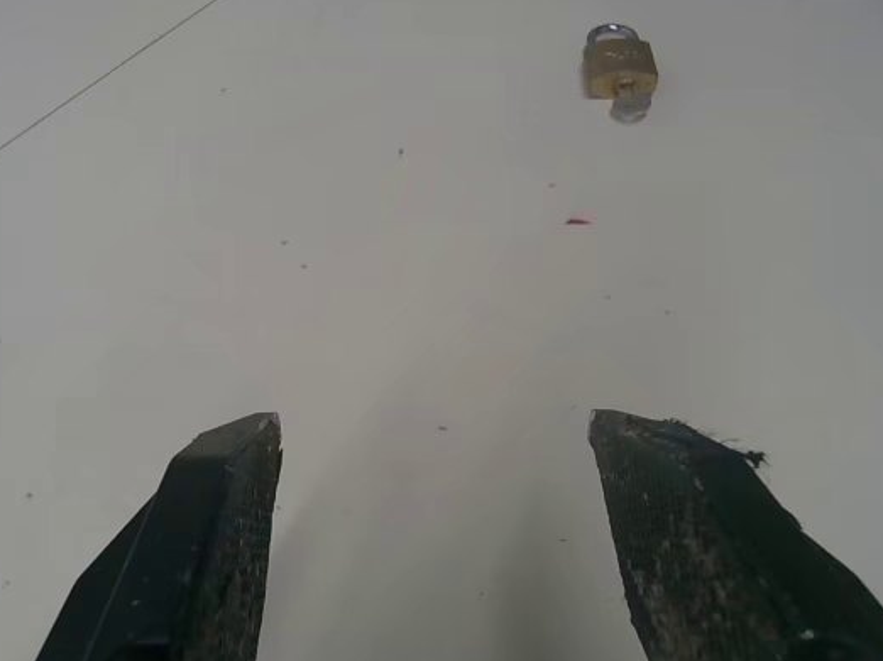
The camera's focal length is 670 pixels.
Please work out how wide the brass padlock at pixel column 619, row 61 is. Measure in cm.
2.6 centimetres
